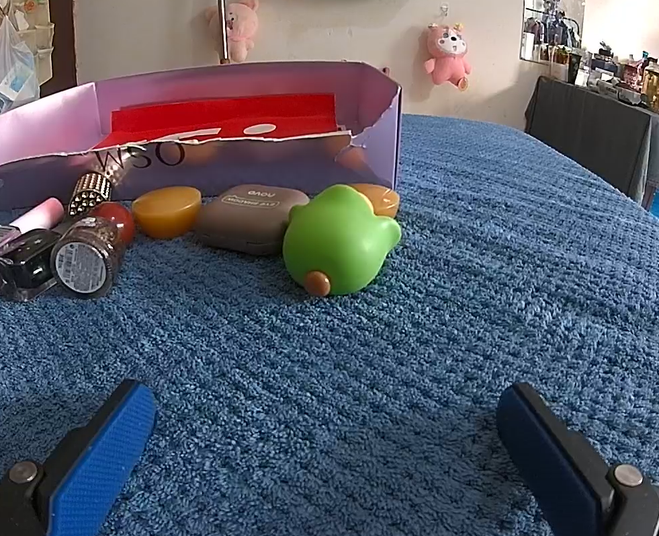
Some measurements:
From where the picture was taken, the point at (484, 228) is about 20.9 cm away.
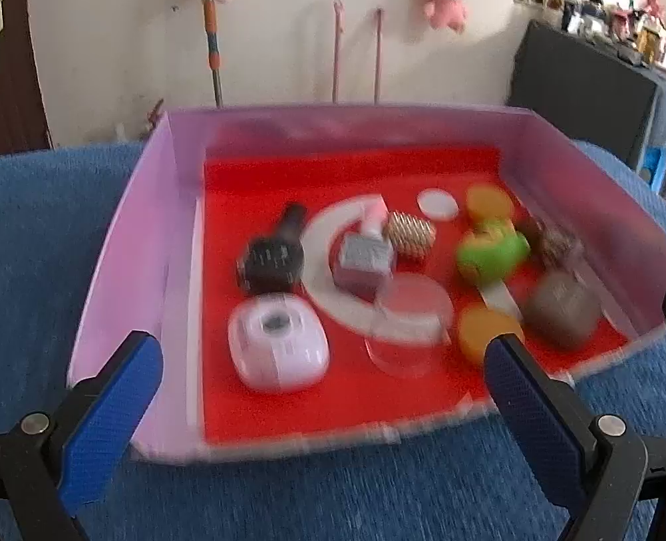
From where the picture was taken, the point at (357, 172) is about 31.3 cm away.
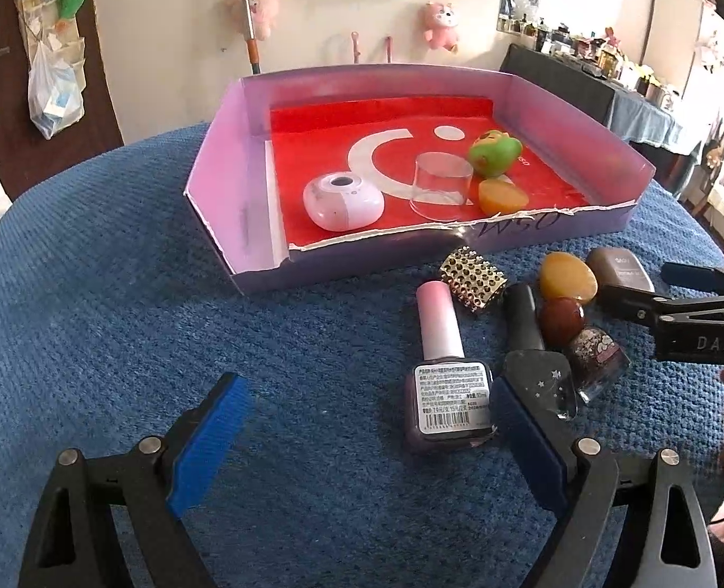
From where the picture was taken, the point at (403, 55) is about 110.7 cm away.
